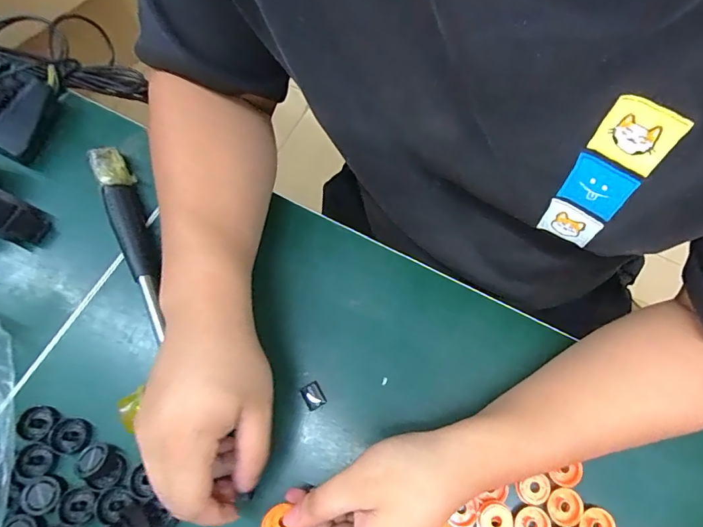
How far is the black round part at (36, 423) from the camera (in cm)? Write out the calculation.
Endpoints: (17, 421), (58, 421)
Real size ~ 3.1 cm
Size in pixels = 58 - 17 = 41 px
Focal length ~ 440 px
Distance = focal length * real size / size in pixels = 440 * 3.1 / 41 = 33.3 cm
